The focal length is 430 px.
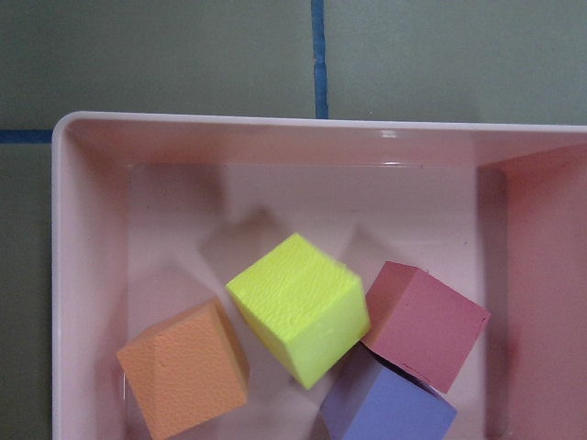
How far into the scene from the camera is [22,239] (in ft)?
1.014

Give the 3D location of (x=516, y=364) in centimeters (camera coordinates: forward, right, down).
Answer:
(34.3, 18.0, 11.5)

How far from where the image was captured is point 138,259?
318 millimetres

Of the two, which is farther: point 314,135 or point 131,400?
point 131,400

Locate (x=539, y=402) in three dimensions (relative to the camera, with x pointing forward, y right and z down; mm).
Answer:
(319, 185, 136)

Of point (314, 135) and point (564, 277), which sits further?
point (564, 277)

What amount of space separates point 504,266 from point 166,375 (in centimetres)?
27.4

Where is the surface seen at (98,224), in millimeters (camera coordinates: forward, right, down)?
(267, -122, 1)

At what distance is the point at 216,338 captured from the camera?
26.4cm

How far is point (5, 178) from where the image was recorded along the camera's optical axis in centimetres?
30.9

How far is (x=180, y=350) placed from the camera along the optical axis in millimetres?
261

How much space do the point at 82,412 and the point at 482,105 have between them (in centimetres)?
36.3

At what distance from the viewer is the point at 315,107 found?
337mm

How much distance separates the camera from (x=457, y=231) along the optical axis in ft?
1.139

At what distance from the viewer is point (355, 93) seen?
34.1 centimetres

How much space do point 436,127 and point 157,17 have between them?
0.744 ft

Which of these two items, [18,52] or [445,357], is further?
[18,52]

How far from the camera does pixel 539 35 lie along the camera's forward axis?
361 millimetres

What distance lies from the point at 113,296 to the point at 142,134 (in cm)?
11.6

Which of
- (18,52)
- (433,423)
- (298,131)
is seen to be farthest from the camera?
(18,52)

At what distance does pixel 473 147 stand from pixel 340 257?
12.5 cm

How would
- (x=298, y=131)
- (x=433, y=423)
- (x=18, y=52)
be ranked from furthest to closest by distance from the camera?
(x=18, y=52) → (x=433, y=423) → (x=298, y=131)

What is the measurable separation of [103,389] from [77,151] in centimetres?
15.1
